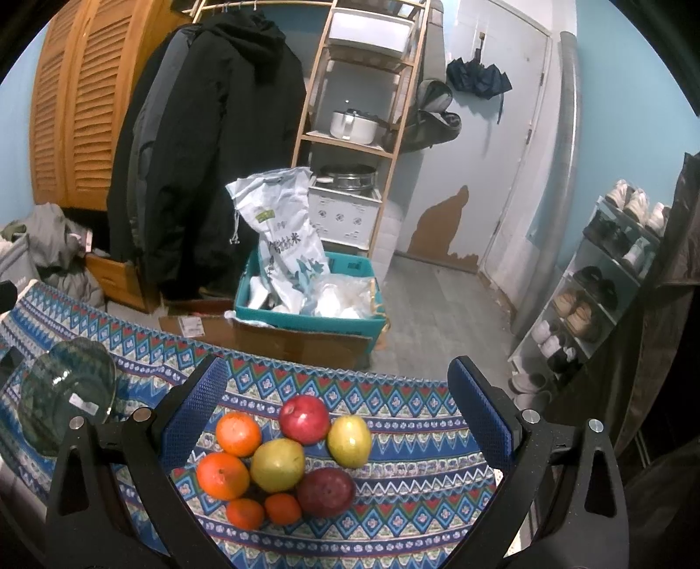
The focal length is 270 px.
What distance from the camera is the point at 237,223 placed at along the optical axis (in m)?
0.569

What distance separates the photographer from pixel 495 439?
0.063 m

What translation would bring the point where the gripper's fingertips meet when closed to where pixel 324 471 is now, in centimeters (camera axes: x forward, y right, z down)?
(14.5, -1.9, 19.5)

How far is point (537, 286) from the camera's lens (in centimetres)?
116.7

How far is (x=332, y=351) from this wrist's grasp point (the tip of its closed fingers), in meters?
0.550

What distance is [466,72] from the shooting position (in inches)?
39.11

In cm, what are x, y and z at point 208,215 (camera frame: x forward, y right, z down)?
(65.3, -34.9, -18.2)

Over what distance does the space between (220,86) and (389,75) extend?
25.97 inches

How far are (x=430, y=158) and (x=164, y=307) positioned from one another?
1576mm

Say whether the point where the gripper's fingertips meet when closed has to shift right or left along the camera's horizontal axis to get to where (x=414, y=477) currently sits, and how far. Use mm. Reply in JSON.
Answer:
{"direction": "right", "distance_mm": 114}

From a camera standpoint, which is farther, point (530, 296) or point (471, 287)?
point (471, 287)

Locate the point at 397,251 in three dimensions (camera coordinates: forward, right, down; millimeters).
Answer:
(1760, 388, -214)

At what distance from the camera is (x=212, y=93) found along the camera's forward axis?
47.0cm

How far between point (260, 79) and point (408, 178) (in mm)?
703

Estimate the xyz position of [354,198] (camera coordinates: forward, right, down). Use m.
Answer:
(0.756, 0.046, -0.244)

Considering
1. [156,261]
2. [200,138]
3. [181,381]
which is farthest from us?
[156,261]

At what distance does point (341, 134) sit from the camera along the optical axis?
0.730 meters

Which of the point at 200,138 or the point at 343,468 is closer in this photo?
the point at 343,468

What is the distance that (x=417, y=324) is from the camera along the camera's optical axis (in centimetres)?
123.5

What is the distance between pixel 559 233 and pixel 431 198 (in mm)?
816

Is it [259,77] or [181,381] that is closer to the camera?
[181,381]

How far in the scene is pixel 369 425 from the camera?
1.274ft

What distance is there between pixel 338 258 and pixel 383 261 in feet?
1.681

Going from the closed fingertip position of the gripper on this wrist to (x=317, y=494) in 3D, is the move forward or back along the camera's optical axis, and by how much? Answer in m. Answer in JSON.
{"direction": "forward", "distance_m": 0.117}

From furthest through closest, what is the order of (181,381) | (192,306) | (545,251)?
(545,251) > (192,306) > (181,381)

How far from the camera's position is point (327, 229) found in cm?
81.4

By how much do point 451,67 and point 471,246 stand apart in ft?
3.929
